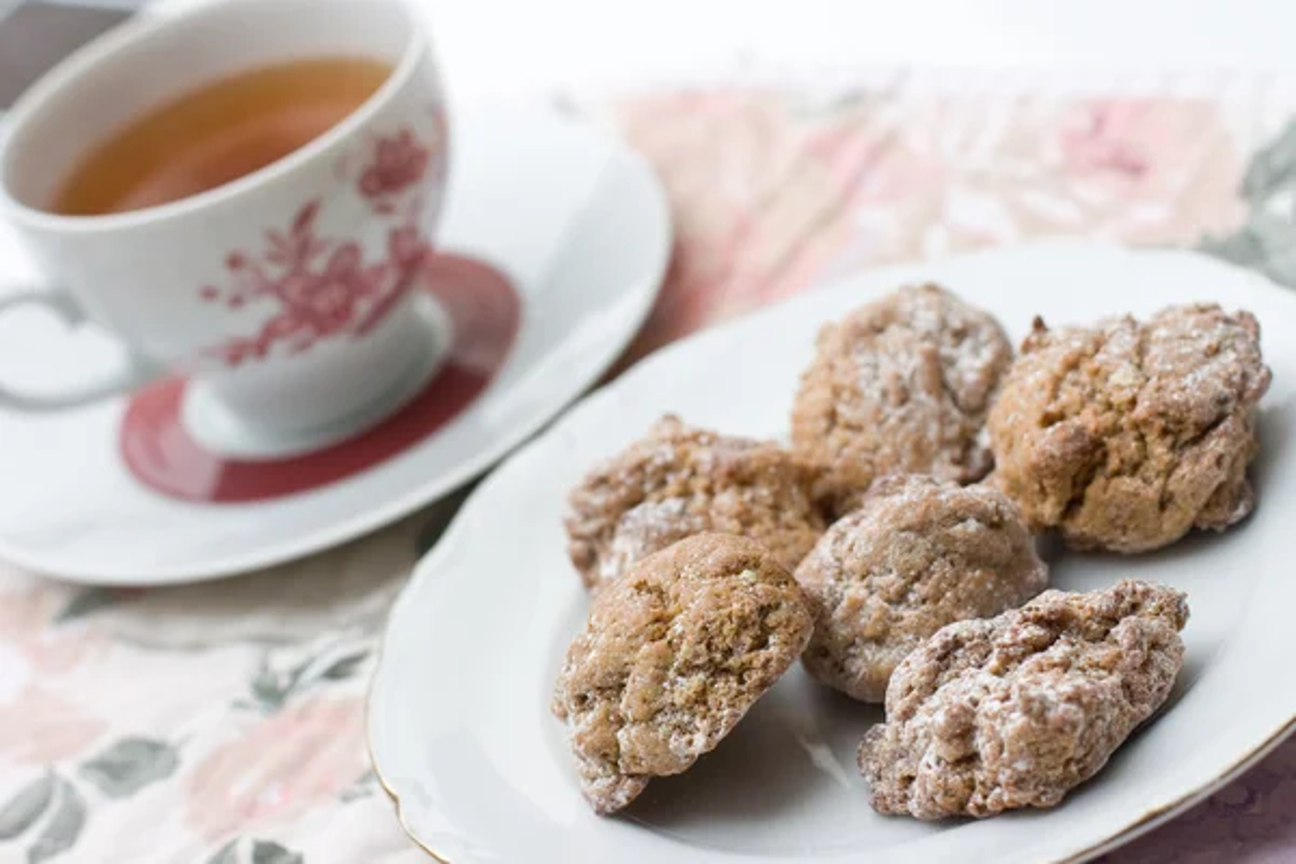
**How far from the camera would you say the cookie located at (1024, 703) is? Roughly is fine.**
Approximately 31 cm.

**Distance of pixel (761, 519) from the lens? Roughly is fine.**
Approximately 37 cm.

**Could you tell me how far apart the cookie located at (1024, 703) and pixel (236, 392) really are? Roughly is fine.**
Approximately 21 cm.

